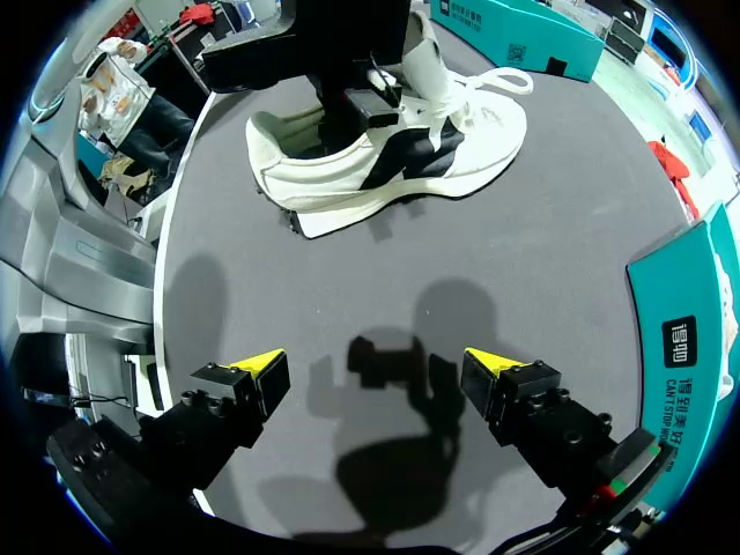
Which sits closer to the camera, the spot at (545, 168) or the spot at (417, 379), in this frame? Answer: The spot at (417, 379) is closer to the camera.
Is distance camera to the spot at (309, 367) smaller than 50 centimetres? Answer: Yes
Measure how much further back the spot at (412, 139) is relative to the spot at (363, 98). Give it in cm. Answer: Estimated 5.5 centimetres.
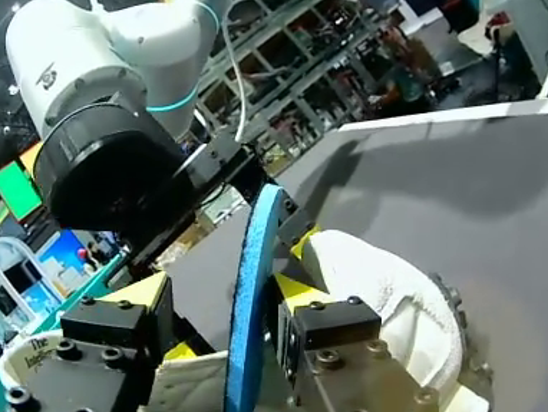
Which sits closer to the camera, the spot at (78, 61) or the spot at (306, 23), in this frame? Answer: The spot at (78, 61) is closer to the camera.
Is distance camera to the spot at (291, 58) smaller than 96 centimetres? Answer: No
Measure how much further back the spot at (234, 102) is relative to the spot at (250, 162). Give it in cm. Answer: Estimated 203.0 centimetres.
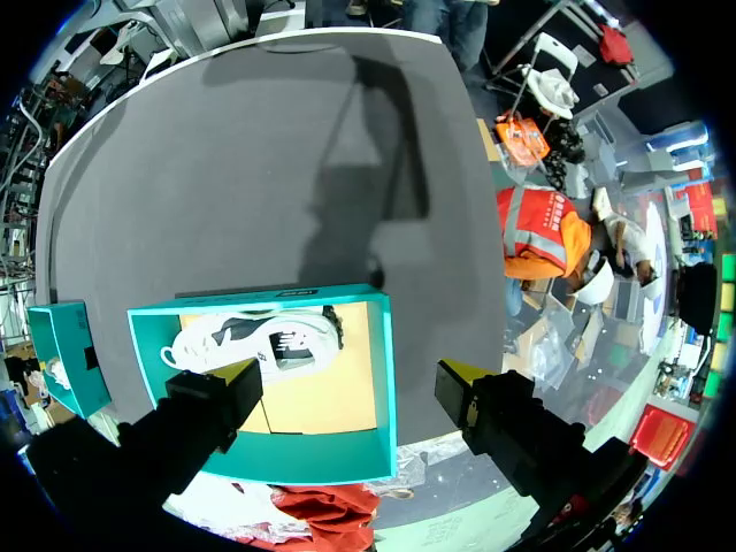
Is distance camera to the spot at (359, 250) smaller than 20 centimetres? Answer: No
